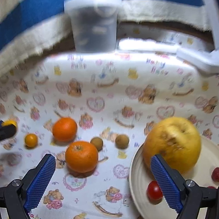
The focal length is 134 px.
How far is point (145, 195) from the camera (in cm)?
15.4
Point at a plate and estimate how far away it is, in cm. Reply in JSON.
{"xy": [138, 180], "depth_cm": 17.0}
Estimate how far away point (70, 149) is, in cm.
18.6
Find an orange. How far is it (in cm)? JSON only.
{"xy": [81, 157], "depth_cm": 17.7}
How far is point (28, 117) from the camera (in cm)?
29.7
